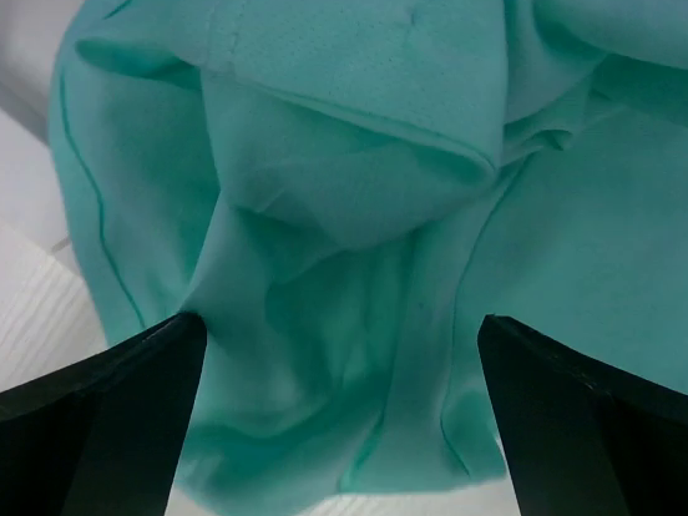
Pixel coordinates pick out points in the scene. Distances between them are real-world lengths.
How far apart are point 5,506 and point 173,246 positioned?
0.293ft

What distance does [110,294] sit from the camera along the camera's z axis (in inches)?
6.16

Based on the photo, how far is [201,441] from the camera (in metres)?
0.148

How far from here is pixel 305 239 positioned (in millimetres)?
137

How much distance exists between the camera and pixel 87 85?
13.7cm

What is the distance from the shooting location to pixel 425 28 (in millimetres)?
94

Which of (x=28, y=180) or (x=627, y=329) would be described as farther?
(x=627, y=329)

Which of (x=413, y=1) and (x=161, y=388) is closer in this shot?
(x=413, y=1)

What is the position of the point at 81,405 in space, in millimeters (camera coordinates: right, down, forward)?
(-45, 25, 82)

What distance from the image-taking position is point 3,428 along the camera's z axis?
0.215 feet

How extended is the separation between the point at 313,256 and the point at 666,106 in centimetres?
10.3

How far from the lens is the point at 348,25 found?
0.096 meters

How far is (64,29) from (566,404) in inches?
7.29

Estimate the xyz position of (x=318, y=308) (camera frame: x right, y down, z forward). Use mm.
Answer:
(-8, 15, 150)

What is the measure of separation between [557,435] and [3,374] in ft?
0.648

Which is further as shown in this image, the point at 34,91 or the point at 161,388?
the point at 34,91

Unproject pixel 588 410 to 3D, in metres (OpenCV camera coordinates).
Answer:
(0.042, 0.026, 0.084)

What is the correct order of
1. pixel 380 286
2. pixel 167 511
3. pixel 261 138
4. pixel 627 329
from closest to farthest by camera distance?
pixel 261 138 < pixel 380 286 < pixel 627 329 < pixel 167 511

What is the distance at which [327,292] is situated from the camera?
151mm

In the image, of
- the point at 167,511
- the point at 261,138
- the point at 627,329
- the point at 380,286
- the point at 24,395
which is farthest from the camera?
the point at 167,511

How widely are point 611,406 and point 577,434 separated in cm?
1.3

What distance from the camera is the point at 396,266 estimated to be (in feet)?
0.498

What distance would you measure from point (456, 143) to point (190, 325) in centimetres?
8.7
